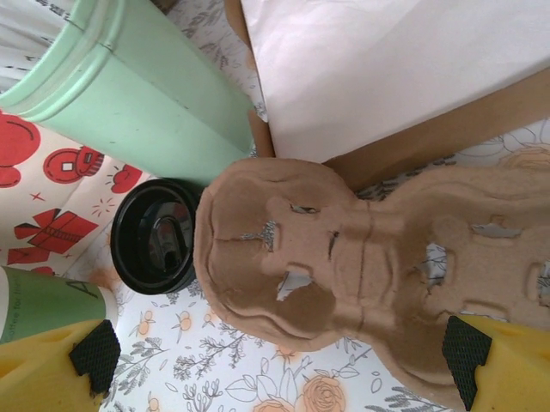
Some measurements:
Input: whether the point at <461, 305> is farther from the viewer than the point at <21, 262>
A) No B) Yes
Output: A
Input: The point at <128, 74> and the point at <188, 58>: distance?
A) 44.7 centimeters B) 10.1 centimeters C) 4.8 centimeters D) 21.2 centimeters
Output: C
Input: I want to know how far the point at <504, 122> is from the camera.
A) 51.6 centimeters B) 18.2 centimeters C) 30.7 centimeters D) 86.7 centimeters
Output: B
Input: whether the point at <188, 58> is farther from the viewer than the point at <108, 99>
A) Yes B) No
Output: A
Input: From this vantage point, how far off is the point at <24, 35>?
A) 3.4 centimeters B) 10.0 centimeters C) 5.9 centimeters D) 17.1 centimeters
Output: D
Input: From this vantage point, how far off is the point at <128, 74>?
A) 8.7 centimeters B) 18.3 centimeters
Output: B
